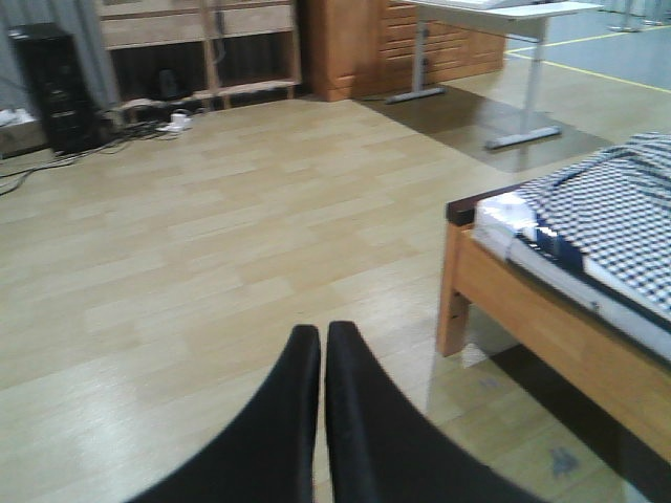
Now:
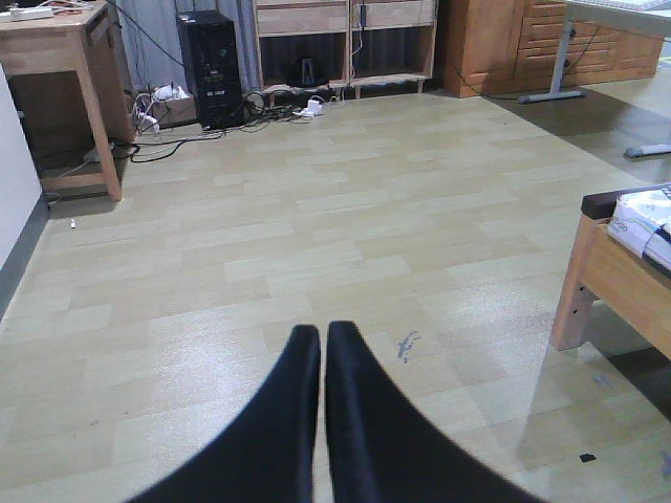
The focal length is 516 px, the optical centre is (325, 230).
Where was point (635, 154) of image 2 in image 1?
[494, 146]
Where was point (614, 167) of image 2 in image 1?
[477, 160]
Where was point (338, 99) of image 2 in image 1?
[206, 110]
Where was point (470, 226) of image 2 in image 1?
[350, 236]
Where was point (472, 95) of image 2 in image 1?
[341, 99]
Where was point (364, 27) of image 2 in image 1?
[223, 35]
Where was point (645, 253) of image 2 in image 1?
[508, 257]
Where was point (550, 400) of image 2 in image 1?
[441, 413]
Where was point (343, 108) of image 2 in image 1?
[212, 120]
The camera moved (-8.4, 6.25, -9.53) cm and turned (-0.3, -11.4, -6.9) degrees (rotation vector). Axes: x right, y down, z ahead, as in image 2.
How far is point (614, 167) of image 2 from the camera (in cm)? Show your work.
Same point in image 1: (477, 160)
Lens distortion: small
Without the rotation = (477, 160) rotated by (0.3, 11.4, 6.9) degrees = (606, 178)
Shift in y = 178 - 167 = 11 px
Pixels from centre = 178 - 230 = -52 px
Depth = (focal length * move down - pixels from centre * move ahead) / shift = (516 * 6.25 - (-52) * (-9.53)) / 11 = (3225 - 495.56) / 11 = 2729.44 / 11 = 248.1 cm
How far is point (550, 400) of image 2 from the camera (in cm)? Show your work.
Same point in image 1: (441, 413)
Lens distortion: small
Without the rotation = (441, 413) rotated by (0.3, 11.4, 6.9) degrees = (530, 441)
Shift in y = 441 - 400 = 41 px
Pixels from centre = 441 - 230 = 211 px
Depth = (focal length * move down - pixels from centre * move ahead) / shift = (516 * 6.25 - 211 * (-9.53)) / 41 = (3225 - (-2010.83)) / 41 = 5235.83 / 41 = 127.7 cm
